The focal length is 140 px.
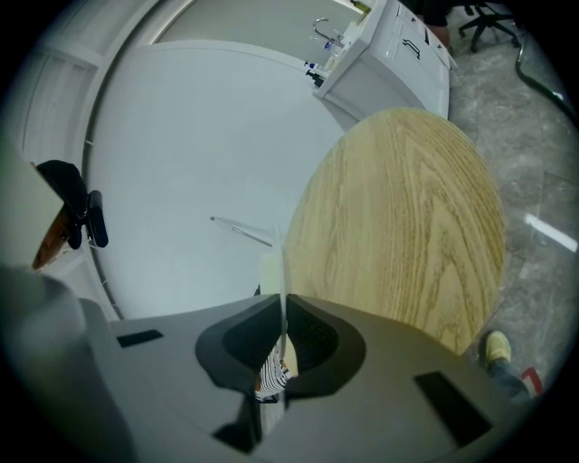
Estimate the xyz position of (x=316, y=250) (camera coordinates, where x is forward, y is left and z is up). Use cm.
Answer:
(29.3, -5.9, -5.0)

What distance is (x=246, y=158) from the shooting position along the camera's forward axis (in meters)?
0.76

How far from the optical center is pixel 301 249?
1.224ft

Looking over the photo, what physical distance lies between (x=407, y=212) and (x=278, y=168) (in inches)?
31.54

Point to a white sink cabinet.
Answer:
(390, 49)

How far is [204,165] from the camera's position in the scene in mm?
737

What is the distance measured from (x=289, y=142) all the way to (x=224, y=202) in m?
0.56

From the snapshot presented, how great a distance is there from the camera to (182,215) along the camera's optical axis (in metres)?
0.82

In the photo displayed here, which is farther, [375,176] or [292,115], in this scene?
[292,115]

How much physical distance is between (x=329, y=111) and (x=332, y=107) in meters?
0.04

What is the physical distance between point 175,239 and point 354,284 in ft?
3.91

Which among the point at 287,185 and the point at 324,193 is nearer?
the point at 324,193

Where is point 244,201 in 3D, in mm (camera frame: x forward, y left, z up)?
(856, 287, 169)

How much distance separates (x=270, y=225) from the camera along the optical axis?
94.3 cm

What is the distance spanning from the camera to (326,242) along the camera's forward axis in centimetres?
26.3

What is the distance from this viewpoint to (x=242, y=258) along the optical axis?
1.01 metres

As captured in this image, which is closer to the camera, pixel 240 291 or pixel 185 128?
pixel 185 128

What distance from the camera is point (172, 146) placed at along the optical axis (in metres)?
0.65
